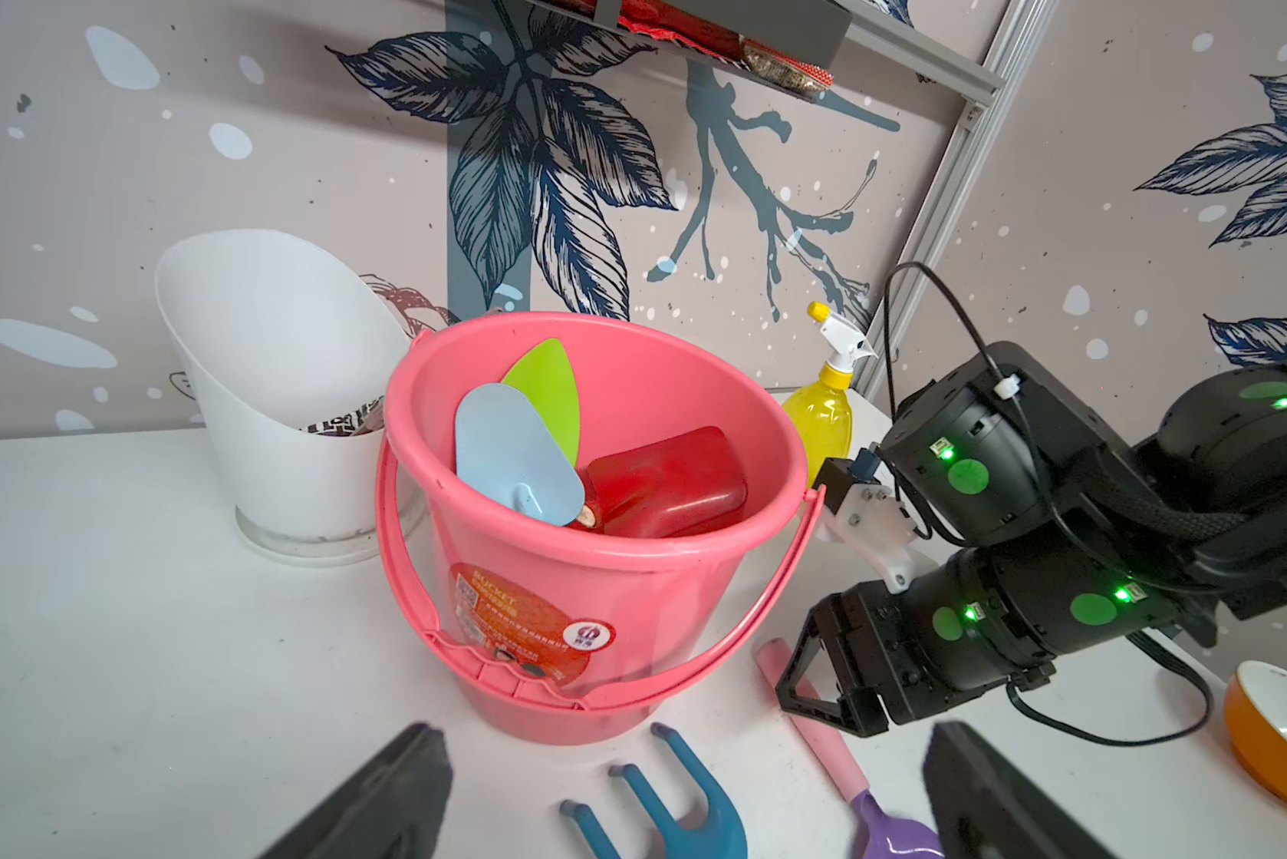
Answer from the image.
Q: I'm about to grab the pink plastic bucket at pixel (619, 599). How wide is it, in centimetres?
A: About 23 cm, judging by the image.
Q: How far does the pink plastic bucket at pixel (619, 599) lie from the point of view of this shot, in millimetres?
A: It's 213 mm away.
